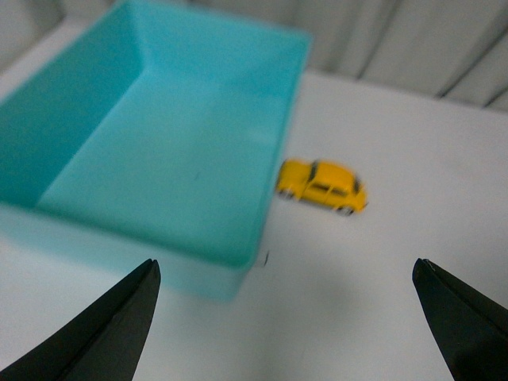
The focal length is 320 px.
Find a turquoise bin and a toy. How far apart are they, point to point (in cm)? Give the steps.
Turquoise bin: at (112, 139), depth ~ 40.0 cm
Toy: at (323, 182), depth ~ 34.0 cm
Offset across the image ~ 26.0 cm
Depth offset = 40.0 - 34.0 = 6.0 cm
Distance = sqrt(offset across the image**2 + depth offset**2) = sqrt(26.0**2 + 6.0**2) = 26.7 cm
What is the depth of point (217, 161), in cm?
40.3
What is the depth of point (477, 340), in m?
0.076
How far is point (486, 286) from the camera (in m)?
0.352
